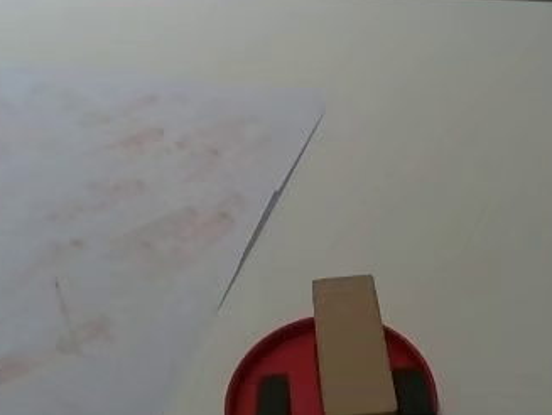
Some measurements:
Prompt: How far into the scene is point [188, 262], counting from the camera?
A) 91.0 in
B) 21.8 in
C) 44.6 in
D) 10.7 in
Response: D

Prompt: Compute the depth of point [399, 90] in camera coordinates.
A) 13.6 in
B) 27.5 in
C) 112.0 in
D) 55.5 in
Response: A

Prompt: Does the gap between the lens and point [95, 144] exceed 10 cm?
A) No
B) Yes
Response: B

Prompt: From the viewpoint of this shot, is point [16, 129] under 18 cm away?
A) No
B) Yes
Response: A

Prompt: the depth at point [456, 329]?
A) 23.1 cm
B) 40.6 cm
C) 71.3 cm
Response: A

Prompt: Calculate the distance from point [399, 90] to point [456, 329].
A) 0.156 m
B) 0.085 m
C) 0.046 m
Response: A

